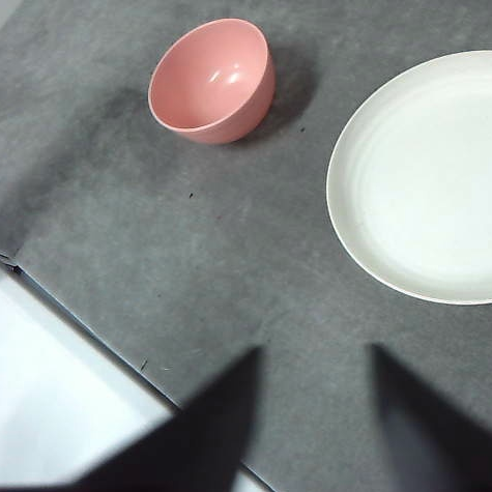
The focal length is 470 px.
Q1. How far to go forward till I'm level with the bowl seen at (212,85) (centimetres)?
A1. around 39.1 centimetres

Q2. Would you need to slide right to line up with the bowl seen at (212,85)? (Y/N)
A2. N

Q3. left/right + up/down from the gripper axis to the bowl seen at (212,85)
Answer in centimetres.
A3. left by 10.1 centimetres and up by 5.3 centimetres

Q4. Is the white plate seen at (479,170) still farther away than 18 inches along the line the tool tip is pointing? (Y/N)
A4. N

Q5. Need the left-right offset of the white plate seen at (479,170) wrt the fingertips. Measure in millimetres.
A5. right by 123 millimetres

